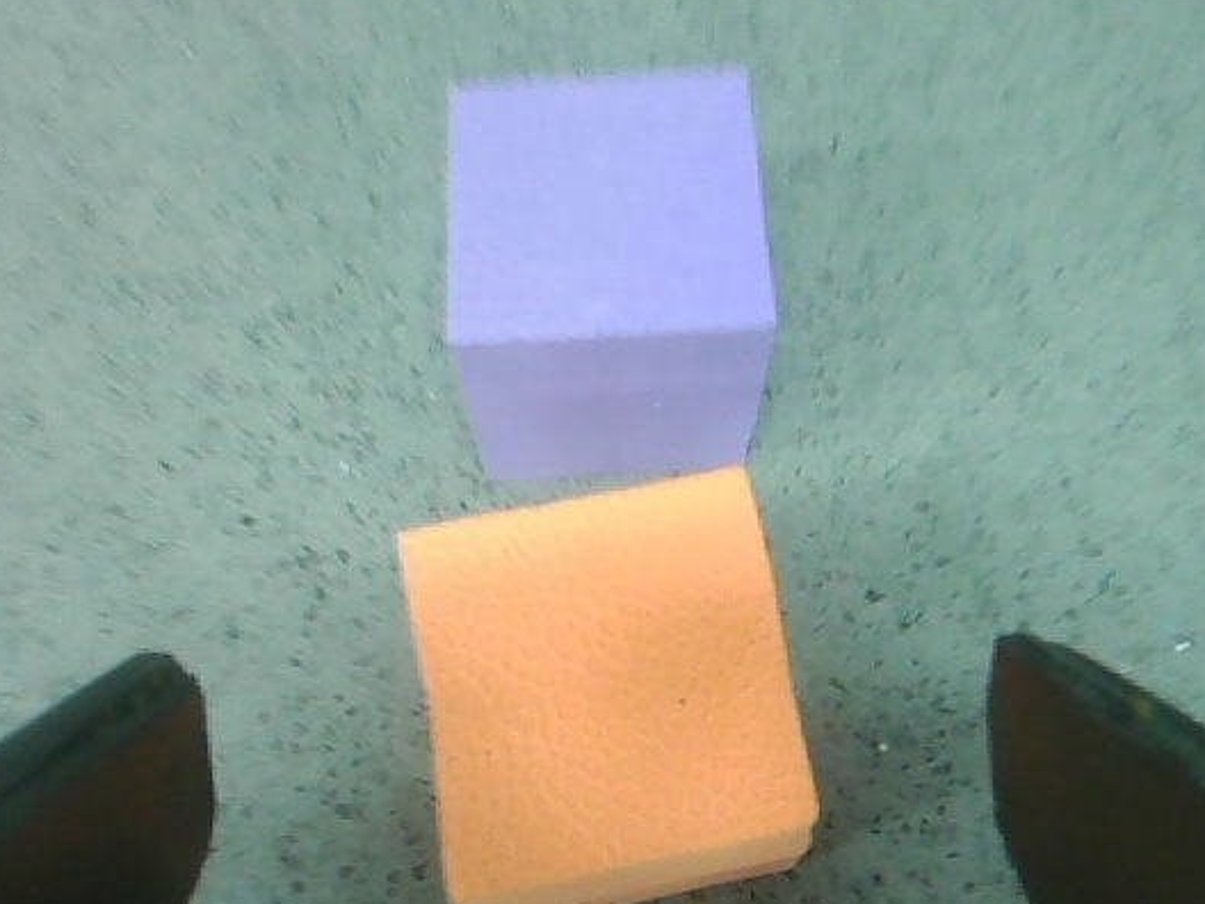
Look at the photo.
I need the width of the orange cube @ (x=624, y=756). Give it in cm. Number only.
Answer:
5.6
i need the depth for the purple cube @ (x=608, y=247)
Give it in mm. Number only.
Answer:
209
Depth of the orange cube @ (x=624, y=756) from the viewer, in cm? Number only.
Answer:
16.8
